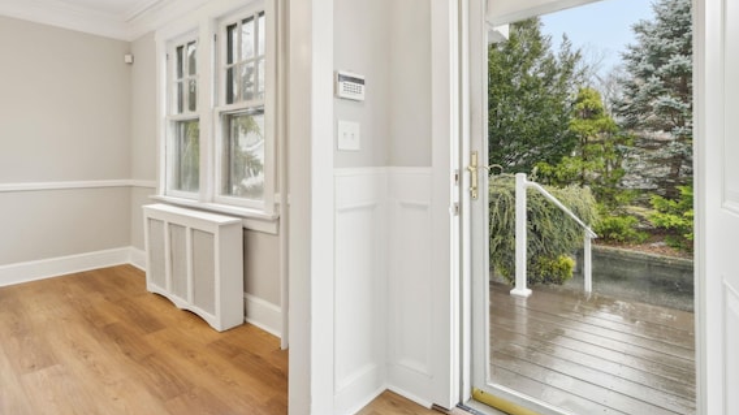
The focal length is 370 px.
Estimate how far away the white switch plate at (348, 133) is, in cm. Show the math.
Edge pixels: (348, 120), (348, 150)
Physical size ≈ 13.4 cm
Size in the image = 150 - 120 = 30 px
Distance = focal length × physical size / size in the image = 370 × 13.4 / 30 = 165.3 cm
